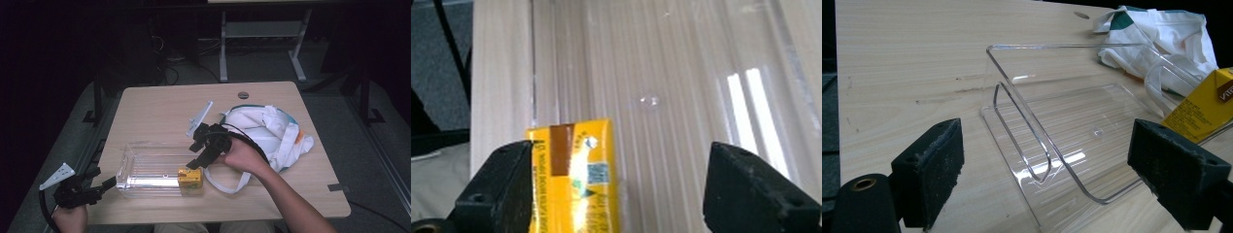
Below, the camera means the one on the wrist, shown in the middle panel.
From the viewpoint of this photo, the carton located at (579, 196) is 0.147 meters away.
From the viewpoint of this photo, the spot at pixel (606, 176) is 0.151 meters away.
Of the spot at pixel (641, 155) and the spot at pixel (423, 17), the shallower in depth is the spot at pixel (641, 155).
The spot at pixel (561, 115) is at a depth of 0.291 meters.
Of the spot at pixel (604, 184) and the spot at pixel (800, 165), the more distant from the viewpoint is the spot at pixel (800, 165).
The z-distance from the camera to the spot at pixel (620, 86) is 0.300 meters.
